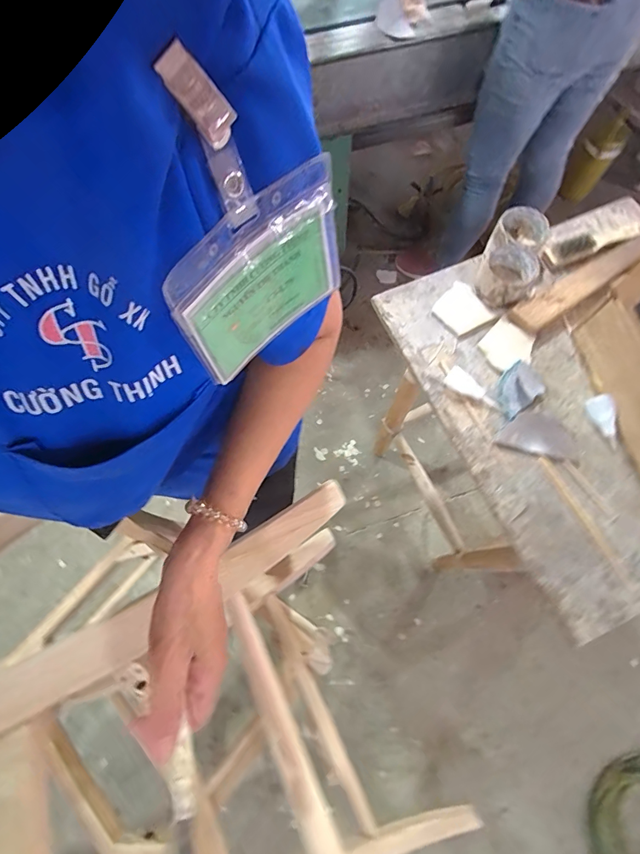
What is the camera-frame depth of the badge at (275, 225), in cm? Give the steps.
Edges: (203, 69), (214, 383)
Real size across the line of sight ≈ 14.1 cm
Size in the image = √((214 − 203)² + (383 − 69)²) = 314 px
Focal length ≈ 410 px
Depth = focal length × real size ÷ size in the image = 410 × 14.1 ÷ 314 = 18.4 cm
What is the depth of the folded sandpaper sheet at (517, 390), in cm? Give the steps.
Edges: (498, 408), (539, 374)
Real size across the line of sight ≈ 7.9 cm
Size in the image = √((539 − 498)² + (408 − 374)²) = 53 px
Depth = focal length × real size ÷ size in the image = 410 × 7.9 ÷ 53 = 61.1 cm
